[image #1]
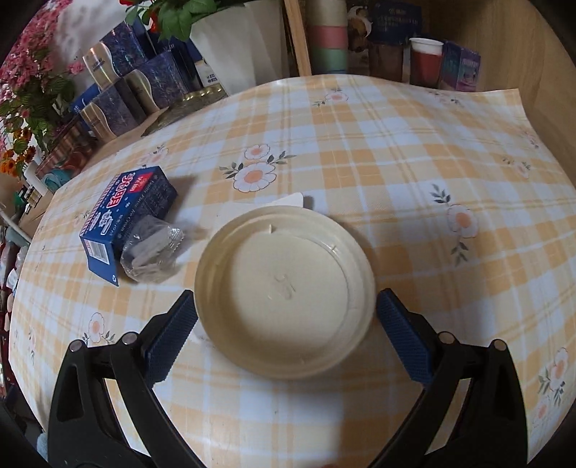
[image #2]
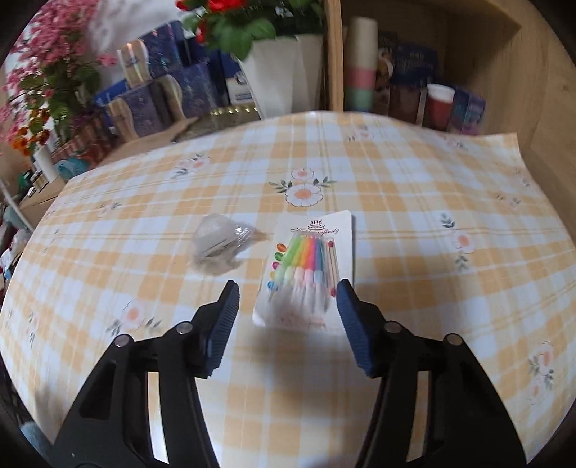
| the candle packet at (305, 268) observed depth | 6.9 in |
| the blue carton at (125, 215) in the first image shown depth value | 5.6 in |
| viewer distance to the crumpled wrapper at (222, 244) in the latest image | 7.6 in |
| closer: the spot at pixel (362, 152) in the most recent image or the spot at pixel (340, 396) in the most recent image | the spot at pixel (340, 396) in the most recent image |
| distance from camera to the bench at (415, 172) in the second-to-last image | 6.4 in |
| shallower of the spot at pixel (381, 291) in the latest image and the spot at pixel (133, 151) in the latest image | the spot at pixel (381, 291) in the latest image |
